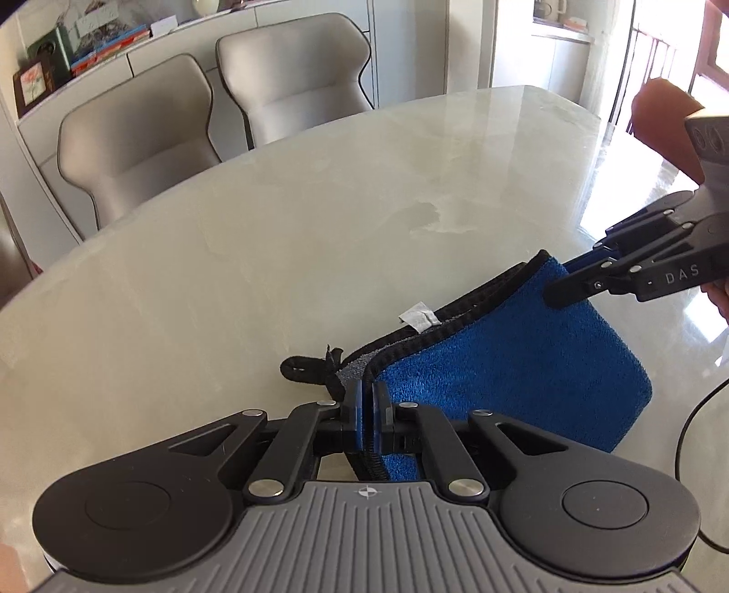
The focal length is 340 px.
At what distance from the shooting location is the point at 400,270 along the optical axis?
27.2 centimetres

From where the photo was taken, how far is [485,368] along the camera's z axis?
19.3 cm

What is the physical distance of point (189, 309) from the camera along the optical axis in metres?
0.262

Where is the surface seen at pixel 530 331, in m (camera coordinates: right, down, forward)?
(0.106, 0.015, 0.199)

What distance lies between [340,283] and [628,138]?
0.643 metres

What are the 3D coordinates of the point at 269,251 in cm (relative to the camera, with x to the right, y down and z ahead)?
(-8.6, -5.1, 29.5)

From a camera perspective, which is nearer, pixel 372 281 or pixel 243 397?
pixel 243 397

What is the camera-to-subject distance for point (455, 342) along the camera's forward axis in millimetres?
198

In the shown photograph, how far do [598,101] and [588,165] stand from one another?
1.754 meters

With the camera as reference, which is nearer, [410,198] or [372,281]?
[372,281]

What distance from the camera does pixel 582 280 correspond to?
0.179 m

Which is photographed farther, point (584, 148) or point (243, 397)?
point (584, 148)

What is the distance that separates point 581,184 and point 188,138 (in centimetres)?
88.3

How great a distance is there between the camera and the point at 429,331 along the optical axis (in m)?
0.201

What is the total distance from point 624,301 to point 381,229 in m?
0.236

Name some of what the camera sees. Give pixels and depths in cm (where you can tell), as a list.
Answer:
- blue towel (515, 360): 19.3 cm
- marble table (273, 227): 31.4 cm
- black cable (678, 449)
- white tag (419, 316): 22.7 cm

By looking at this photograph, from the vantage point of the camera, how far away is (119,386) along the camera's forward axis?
0.723 feet

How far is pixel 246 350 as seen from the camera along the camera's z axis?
9.31 inches
